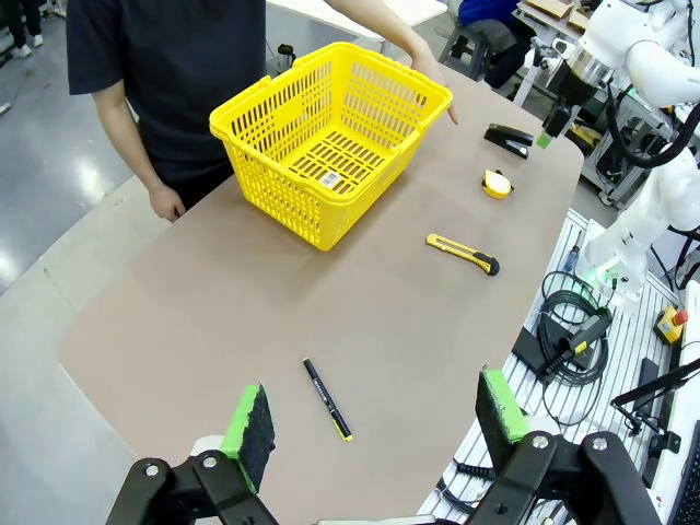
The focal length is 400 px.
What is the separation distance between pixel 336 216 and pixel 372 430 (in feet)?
1.012

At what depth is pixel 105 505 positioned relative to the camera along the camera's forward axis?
1065 mm

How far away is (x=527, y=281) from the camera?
2.287 feet

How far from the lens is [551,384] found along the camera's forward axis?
75.0 centimetres

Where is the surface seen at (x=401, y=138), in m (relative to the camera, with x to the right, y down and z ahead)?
(0.106, -0.251, 0.749)

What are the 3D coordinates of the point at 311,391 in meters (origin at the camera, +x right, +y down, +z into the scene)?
(-0.053, 0.180, 0.550)

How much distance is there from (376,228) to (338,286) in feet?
0.452

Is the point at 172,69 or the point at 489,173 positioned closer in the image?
the point at 172,69

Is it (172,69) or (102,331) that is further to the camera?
(172,69)

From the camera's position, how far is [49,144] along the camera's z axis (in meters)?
1.844

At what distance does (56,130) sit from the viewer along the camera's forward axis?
190.7 cm

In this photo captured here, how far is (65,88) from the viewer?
213.0 centimetres

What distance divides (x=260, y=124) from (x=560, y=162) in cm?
75.0

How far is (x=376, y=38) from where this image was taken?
1107mm

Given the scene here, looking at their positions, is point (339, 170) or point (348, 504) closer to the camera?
point (348, 504)

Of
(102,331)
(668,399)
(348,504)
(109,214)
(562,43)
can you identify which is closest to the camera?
(348,504)

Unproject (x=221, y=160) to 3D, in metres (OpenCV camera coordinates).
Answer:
(-0.285, -0.237, 0.839)

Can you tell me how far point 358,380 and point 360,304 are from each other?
123mm

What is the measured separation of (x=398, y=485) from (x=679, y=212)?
760 millimetres

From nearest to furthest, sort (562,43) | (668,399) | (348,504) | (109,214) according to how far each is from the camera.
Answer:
1. (348,504)
2. (562,43)
3. (668,399)
4. (109,214)

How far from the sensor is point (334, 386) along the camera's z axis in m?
0.557

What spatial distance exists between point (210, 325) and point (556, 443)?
0.556m

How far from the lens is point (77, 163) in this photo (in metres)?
1.798
